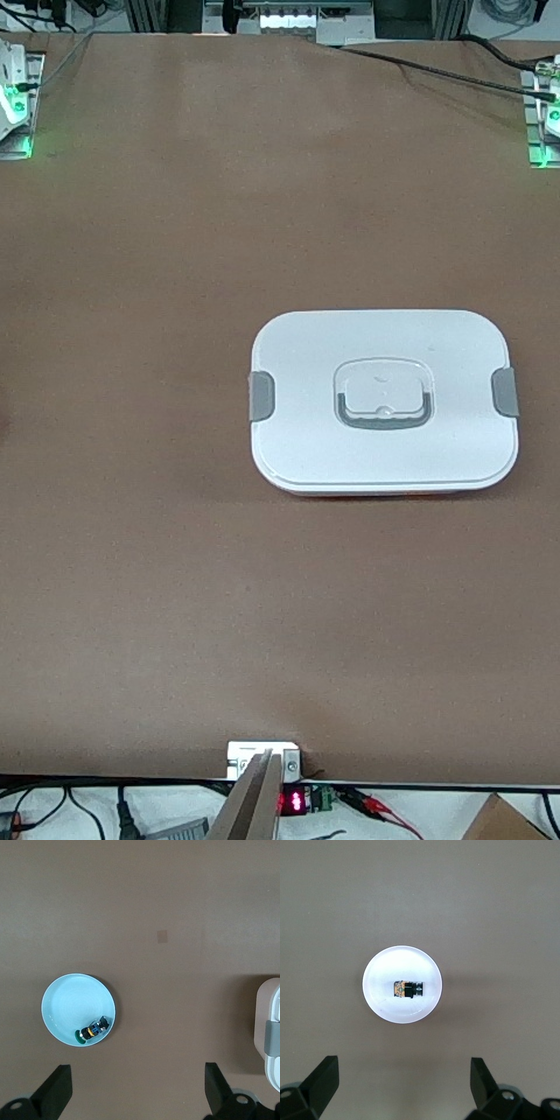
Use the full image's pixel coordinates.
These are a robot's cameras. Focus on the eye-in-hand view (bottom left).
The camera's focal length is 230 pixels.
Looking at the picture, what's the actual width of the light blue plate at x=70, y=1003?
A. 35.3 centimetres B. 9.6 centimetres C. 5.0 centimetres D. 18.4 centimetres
D
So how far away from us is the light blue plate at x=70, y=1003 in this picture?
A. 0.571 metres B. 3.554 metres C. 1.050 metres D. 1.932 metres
A
